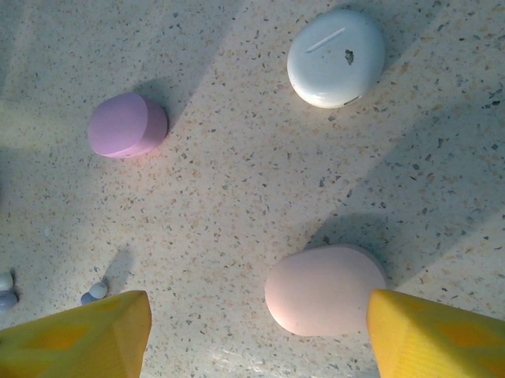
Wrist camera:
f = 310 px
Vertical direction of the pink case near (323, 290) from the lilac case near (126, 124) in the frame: down
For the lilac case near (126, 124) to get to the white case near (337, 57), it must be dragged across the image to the right.
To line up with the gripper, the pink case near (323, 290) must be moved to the left in this image.
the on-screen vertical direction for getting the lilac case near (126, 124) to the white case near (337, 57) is up
